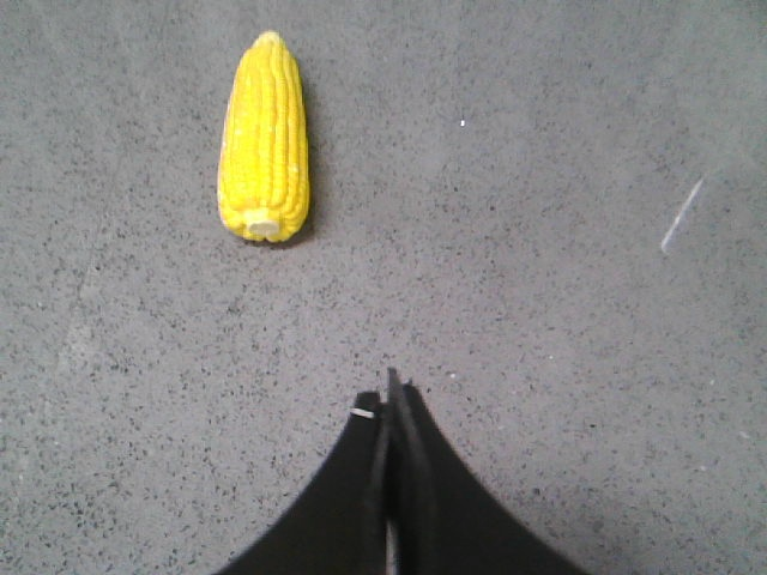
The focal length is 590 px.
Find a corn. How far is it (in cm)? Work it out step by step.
Position in the image: (265, 149)
Opposite edges: (223, 136), (306, 136)
Apparent size = 306 - 223 = 83 px
Actual size: about 4.8 cm
Depth = focal length * actual size / apparent size = 590 * 4.8 / 83 = 34.1 cm
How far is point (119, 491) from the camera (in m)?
0.27
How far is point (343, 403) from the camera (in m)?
0.29
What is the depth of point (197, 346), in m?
0.31
